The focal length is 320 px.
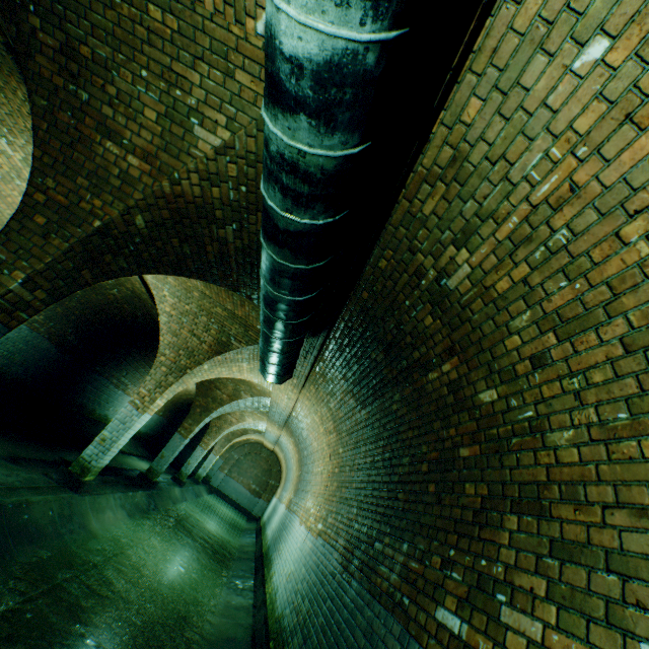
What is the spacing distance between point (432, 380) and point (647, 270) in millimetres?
2011

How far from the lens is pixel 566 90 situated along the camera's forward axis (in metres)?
1.58

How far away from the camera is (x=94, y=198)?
3318 millimetres

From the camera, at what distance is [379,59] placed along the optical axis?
1341 mm

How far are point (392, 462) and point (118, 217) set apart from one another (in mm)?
4223

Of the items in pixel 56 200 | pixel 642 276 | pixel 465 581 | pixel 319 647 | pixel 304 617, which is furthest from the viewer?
pixel 304 617

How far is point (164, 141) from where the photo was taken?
121 inches

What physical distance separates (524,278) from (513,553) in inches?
65.4

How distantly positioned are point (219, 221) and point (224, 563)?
425 inches

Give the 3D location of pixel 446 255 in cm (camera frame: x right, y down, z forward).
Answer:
(99, -56, 263)

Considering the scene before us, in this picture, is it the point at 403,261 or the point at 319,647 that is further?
the point at 319,647

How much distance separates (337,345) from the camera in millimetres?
5305

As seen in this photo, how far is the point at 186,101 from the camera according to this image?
286 centimetres

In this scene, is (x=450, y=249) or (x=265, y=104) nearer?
(x=265, y=104)

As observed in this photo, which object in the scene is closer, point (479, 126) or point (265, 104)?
point (265, 104)

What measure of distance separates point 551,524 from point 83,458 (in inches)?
325

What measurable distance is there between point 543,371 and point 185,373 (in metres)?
7.43

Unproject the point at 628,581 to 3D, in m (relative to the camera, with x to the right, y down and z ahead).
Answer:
(1.24, 1.05, 1.33)

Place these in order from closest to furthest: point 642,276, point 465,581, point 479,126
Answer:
point 642,276 → point 479,126 → point 465,581

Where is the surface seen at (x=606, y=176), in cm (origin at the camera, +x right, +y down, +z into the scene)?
(135, -71, 156)

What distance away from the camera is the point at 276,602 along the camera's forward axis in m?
6.32

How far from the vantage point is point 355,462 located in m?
5.79

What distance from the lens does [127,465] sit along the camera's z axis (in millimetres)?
14656
